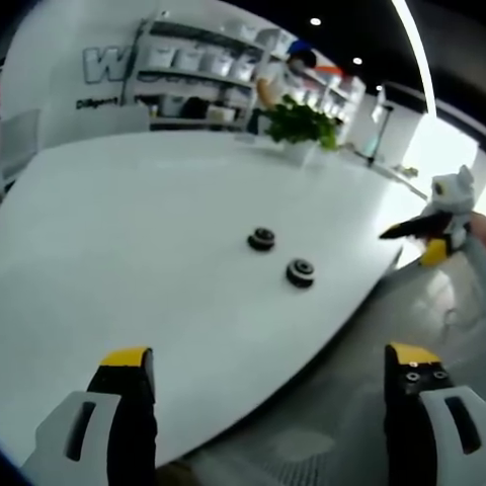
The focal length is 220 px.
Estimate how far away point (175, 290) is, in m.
0.235
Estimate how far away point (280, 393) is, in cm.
17.8
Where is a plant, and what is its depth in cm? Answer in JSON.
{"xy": [297, 122], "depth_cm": 79.1}
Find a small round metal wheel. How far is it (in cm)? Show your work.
Location: (300, 272)
Edges: (299, 259), (299, 287)
Size in the image = 287 - 259 = 28 px
True size ≈ 3.9 cm
Depth = focal length * true size / size in the image = 220 * 3.9 / 28 = 30.6 cm
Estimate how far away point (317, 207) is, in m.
0.553
